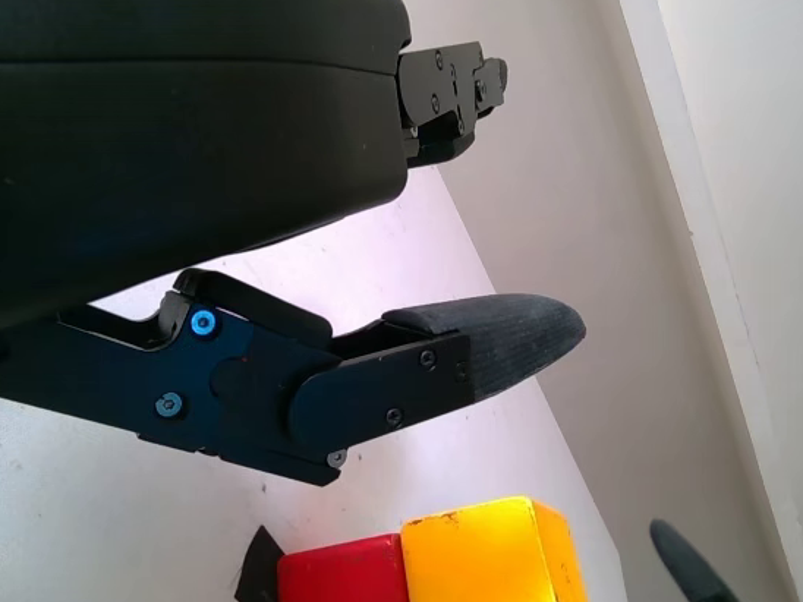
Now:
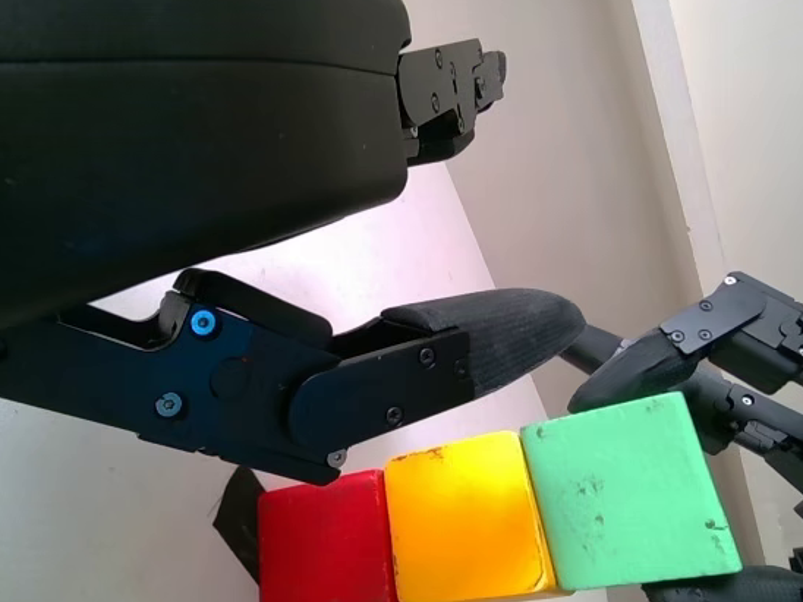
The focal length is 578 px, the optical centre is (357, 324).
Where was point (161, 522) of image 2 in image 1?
[184, 601]
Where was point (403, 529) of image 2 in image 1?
[422, 595]
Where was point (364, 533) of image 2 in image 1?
[383, 600]
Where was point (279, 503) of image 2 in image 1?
[298, 566]
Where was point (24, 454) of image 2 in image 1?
[48, 555]
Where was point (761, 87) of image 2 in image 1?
[757, 89]
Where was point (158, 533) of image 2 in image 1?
out of view
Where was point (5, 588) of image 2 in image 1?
out of view
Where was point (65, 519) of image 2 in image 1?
out of view
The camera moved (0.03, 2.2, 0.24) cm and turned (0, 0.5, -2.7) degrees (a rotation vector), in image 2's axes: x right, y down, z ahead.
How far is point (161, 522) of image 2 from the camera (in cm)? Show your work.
Match in image 1: (184, 601)
Lens distortion: small
Without the rotation = (184, 601) rotated by (0, -0.5, 2.7) degrees = (166, 593)
Disparity in y = 593 − 522 = 71 px
Pixels from centre = 593 − 324 = 269 px
Depth = (focal length × move down − pixels from centre × move ahead) / disparity = (578 × 2.2 − 269 × 0.24) / 71 = (1271.6 − 64.56) / 71 = 1207.04 / 71 = 17.0 cm
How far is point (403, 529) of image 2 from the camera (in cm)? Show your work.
Match in image 1: (422, 595)
Lens distortion: small
Without the rotation = (422, 595) rotated by (0, -0.5, 2.7) degrees = (404, 597)
Disparity in y = 597 − 529 = 68 px
Pixels from centre = 597 − 324 = 273 px
Depth = (focal length × move down − pixels from centre × move ahead) / disparity = (578 × 2.2 − 273 × 0.24) / 68 = (1271.6 − 65.52) / 68 = 1206.08 / 68 = 17.7 cm
